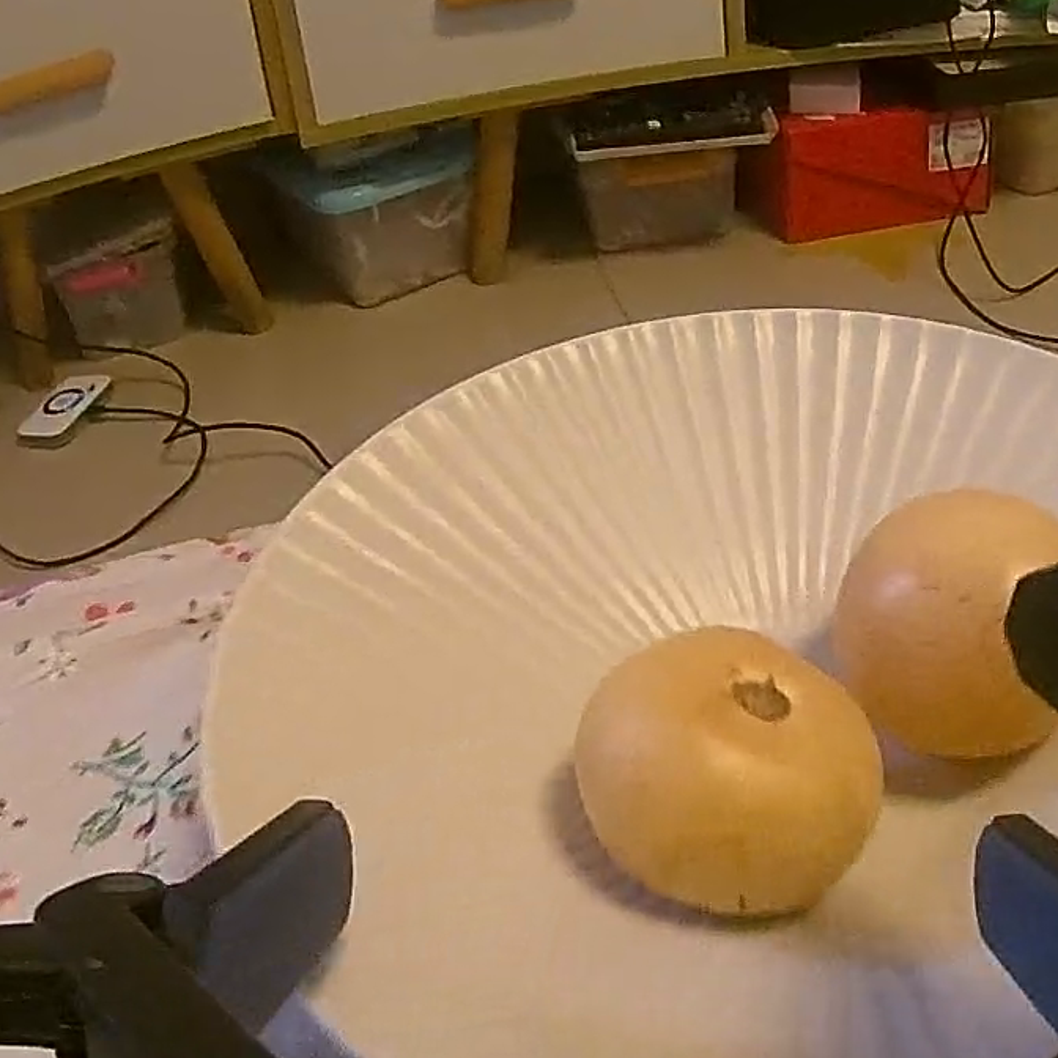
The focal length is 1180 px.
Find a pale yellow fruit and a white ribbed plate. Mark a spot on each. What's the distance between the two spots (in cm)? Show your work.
Pale yellow fruit: pixel (729, 769), depth ≈ 17.7 cm
White ribbed plate: pixel (616, 492), depth ≈ 25.8 cm
Offset in the image plane ≈ 5.1 cm
Depth offset = 25.8 − 17.7 = 8.1 cm
Straight-line distance = √(offset in the image plane² + depth offset²) = √(5.1² + 8.1²) = 9.6 cm
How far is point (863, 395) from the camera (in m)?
0.27
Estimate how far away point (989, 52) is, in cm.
100.2
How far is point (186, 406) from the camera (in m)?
0.95
